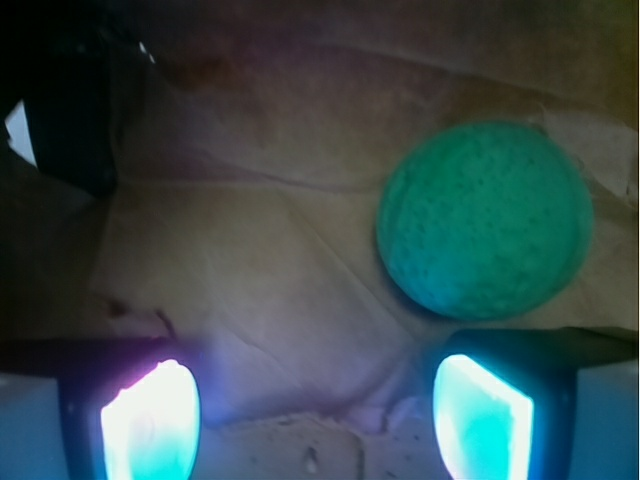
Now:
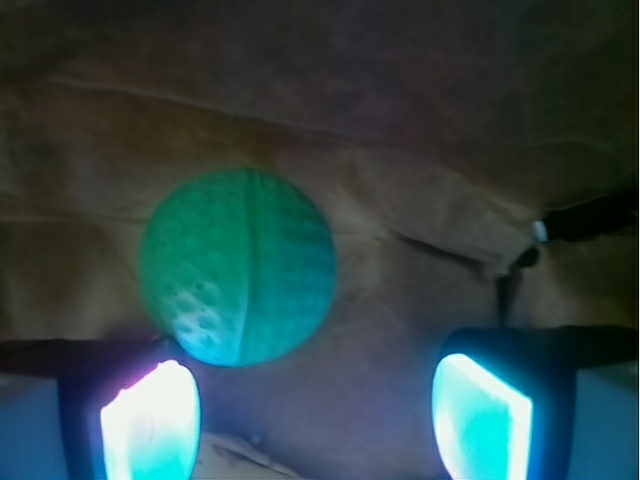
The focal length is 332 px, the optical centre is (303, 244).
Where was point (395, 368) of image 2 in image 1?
[605, 312]
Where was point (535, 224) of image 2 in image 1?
out of view
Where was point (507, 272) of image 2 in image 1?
out of view
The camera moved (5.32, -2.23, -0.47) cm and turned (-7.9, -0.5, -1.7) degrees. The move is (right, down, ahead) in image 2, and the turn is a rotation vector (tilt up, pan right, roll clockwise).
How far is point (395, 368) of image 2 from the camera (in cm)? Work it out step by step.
Same point in image 1: (605, 312)
Lens distortion: too large to triangulate
Estimated depth: about 8.2 cm
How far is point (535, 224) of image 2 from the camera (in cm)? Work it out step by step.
Same point in image 1: out of view, so can't triangulate
Estimated depth: about 7.1 cm
